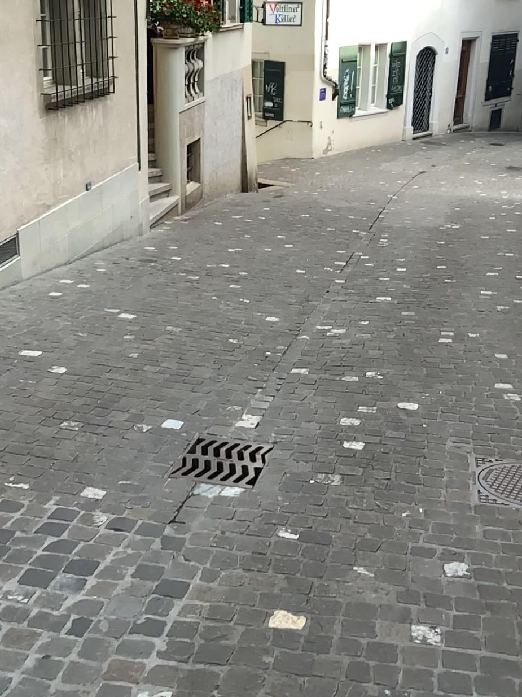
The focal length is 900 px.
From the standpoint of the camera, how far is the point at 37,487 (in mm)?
3574

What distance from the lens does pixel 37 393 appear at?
15.0 feet

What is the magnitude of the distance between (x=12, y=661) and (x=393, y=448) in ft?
6.86

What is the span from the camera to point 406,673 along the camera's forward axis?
2.53m

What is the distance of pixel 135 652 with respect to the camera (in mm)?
2602

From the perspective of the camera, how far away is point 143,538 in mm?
3246

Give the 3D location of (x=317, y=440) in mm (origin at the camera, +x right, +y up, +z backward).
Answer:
(259, -423, -4211)

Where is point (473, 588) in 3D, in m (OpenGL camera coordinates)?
(0.69, -0.77, -2.99)

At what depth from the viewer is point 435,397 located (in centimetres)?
474

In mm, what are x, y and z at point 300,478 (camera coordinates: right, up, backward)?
(163, -538, -3803)

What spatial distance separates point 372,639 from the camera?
2.69m

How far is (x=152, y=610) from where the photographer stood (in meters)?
2.81

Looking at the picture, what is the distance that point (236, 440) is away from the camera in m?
4.18
